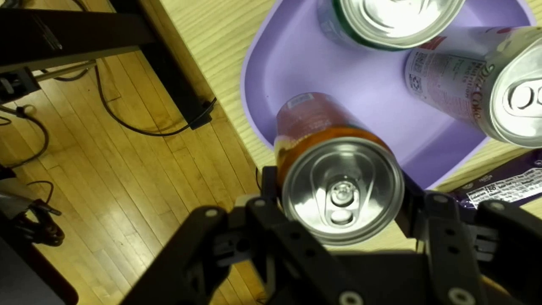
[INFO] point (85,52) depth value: 0.581 m
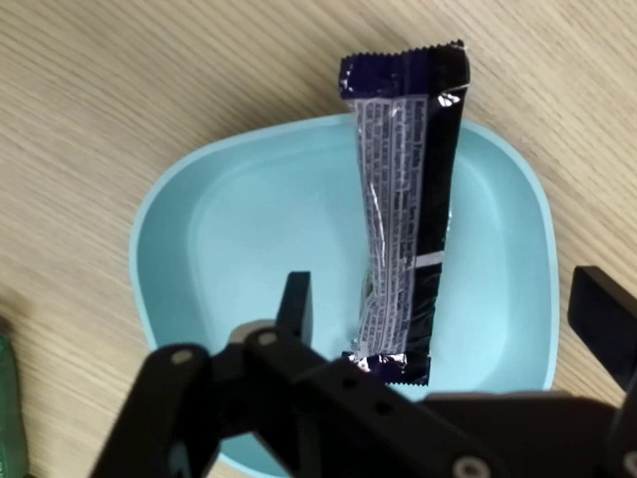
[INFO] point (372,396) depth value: 0.088 m
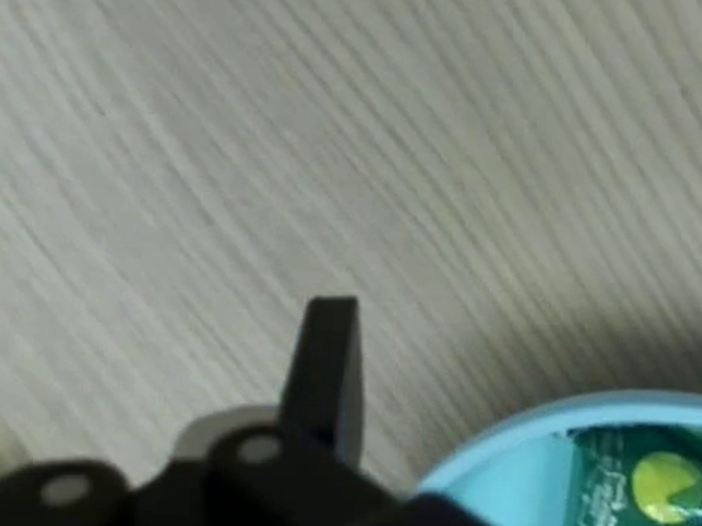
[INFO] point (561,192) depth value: 0.225 m
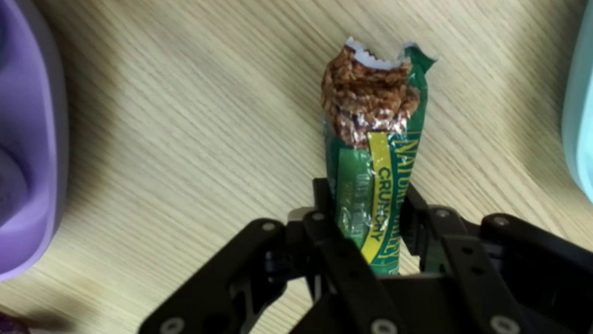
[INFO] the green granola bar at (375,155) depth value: 0.131 m
